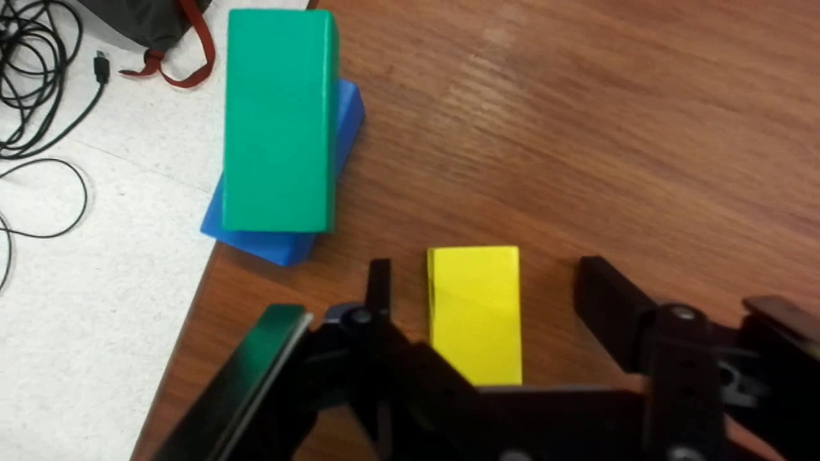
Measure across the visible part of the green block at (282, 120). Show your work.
Physical size ≈ 3.0 cm
Opposite edges: (225, 119), (336, 122)
Size in the image = √((336 − 225)² + (122 − 119)²) = 111 px
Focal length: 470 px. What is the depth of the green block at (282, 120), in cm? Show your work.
Distance from the camera = focal length × physical size ÷ size in the image = 470 × 3.0 ÷ 111 = 12.7 cm
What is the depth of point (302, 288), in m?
0.174
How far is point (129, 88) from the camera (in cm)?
93.7
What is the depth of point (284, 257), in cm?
14.4
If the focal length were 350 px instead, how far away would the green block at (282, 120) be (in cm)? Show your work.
Distance from the camera = focal length × physical size ÷ size in the image = 350 × 3.0 ÷ 111 = 9.5 cm
